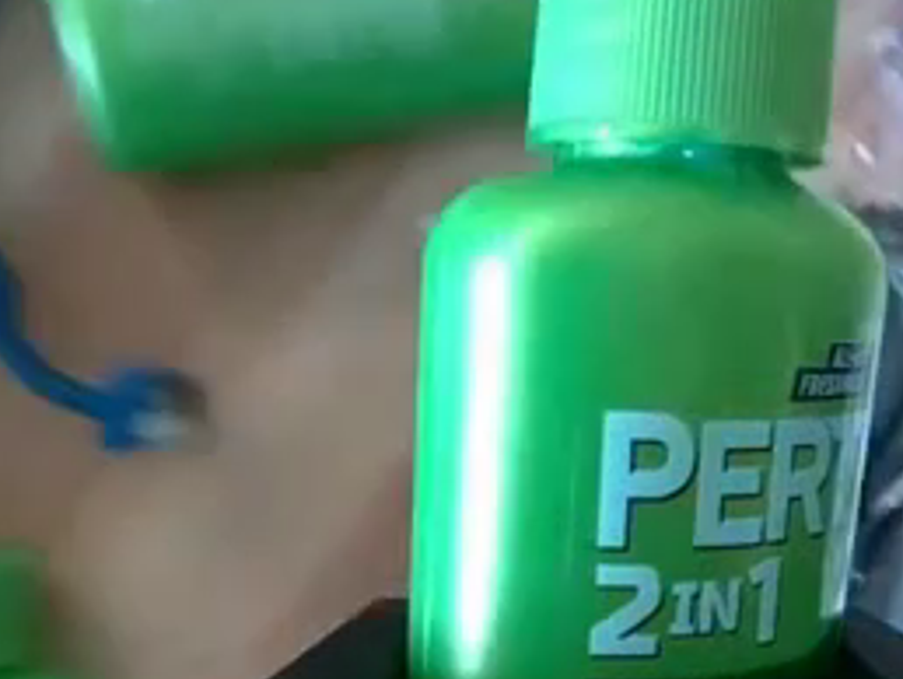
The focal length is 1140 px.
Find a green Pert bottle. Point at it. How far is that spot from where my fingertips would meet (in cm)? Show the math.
Where the fingertips would meet: pixel (611, 674), depth ≈ 11.0 cm
Green Pert bottle: pixel (656, 288), depth ≈ 7.8 cm
Forward = object depth - fingertip depth = 7.8 - 11.0 = -3.2 cm
Right of the fingertips ≈ 0.0 cm
Down from the fingertips ≈ -3.2 cm
Total distance = √(forward² + right² + down²) = √((-3.2)² + 0.0² + (-3.2)²) = 4.5 cm
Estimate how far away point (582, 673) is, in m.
0.08
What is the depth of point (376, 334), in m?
0.18
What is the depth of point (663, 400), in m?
0.08
